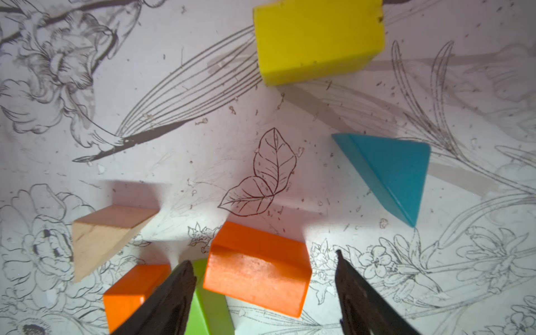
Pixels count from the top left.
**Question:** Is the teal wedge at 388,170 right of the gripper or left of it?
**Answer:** right

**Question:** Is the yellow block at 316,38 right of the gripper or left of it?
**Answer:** right

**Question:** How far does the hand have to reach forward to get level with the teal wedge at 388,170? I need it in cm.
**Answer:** 2.1 centimetres

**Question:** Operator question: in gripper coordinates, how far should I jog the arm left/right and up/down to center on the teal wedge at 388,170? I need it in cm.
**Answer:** right: 6.3 centimetres, up: 4.3 centimetres

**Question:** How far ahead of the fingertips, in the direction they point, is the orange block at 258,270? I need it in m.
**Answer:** 0.008 metres

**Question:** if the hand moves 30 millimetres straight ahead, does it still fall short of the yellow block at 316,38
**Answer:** yes

